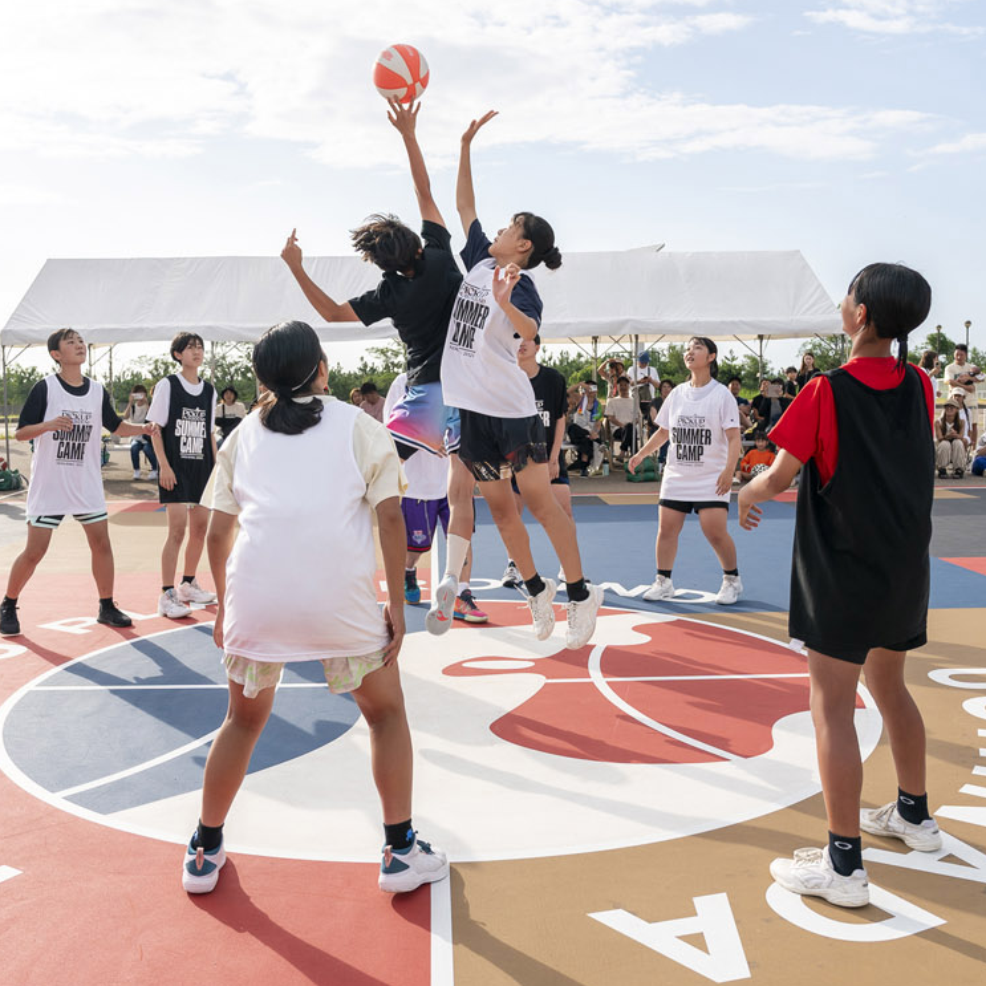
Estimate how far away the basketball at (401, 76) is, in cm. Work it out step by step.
Edges: (401, 43), (401, 103)
True size ≈ 30.7 cm
Apparent size = 103 - 43 = 60 px
Focal length ≈ 1080 px
Depth = focal length · true size / apparent size = 1080 · 30.7 / 60 = 552.6 cm
